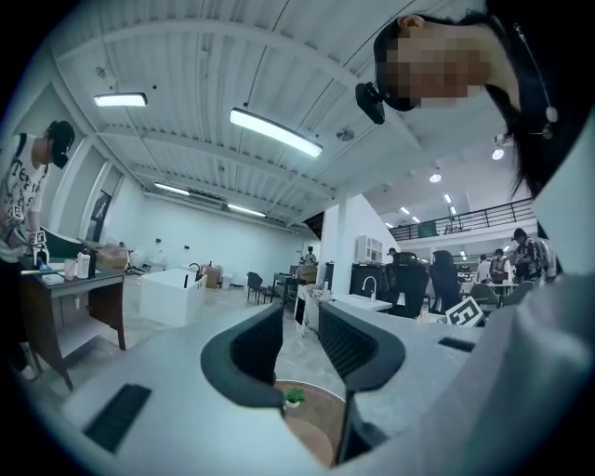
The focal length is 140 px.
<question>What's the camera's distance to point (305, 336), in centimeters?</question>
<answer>Around 184.5cm</answer>
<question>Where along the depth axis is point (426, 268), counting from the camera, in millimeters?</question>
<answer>Around 1369mm</answer>
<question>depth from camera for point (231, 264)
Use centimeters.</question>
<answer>Around 438.0cm</answer>
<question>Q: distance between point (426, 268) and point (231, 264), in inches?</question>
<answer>Around 194.1in</answer>
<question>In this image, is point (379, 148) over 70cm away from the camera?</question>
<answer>Yep</answer>
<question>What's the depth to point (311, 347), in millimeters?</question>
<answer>Around 1595mm</answer>
